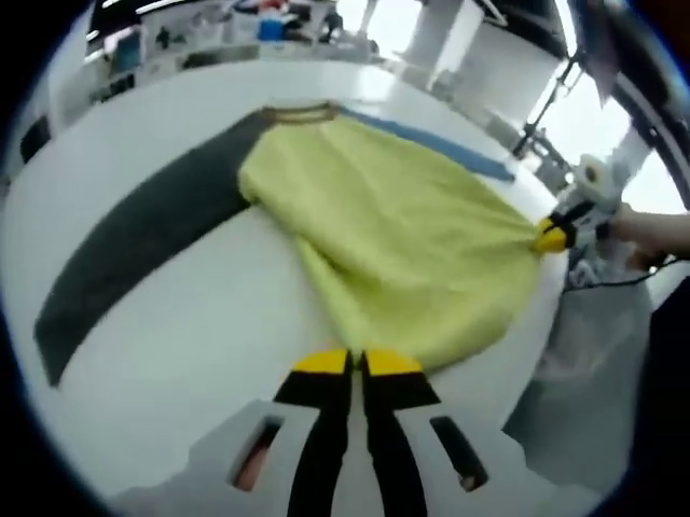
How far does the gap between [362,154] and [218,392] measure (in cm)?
29.6

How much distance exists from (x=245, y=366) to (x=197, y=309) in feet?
0.176

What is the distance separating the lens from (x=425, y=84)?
296.3 cm

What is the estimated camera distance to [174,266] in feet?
0.469

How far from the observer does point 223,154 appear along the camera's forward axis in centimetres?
22.8

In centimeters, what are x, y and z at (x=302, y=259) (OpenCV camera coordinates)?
(-4.0, 0.5, 17.9)

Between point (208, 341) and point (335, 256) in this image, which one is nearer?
point (208, 341)

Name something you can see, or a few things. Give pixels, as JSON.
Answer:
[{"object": "dark grey sleeve", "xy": [129, 248]}]

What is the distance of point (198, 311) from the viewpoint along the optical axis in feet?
0.435

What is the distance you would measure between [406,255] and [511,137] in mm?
2356

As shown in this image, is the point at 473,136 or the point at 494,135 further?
the point at 494,135

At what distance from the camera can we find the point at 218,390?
0.356 ft

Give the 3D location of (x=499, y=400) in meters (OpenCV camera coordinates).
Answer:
(0.137, 0.138, 0.148)

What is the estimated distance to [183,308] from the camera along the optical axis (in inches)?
5.09

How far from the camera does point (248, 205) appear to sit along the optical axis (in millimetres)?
197

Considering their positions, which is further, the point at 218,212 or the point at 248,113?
the point at 248,113

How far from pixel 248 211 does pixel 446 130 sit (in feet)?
1.750

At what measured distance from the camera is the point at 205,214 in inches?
6.95
